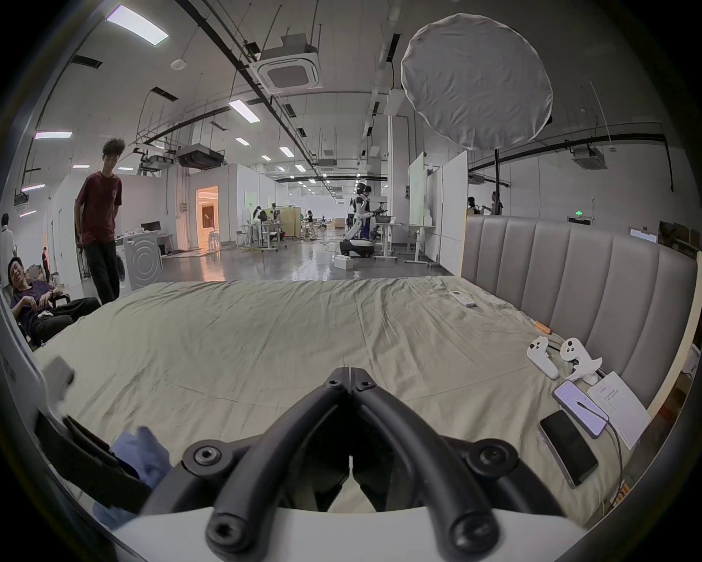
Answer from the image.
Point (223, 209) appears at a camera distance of 607cm.
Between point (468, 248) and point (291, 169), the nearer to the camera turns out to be point (468, 248).
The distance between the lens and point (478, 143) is 89cm.
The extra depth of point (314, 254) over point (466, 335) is 422cm.
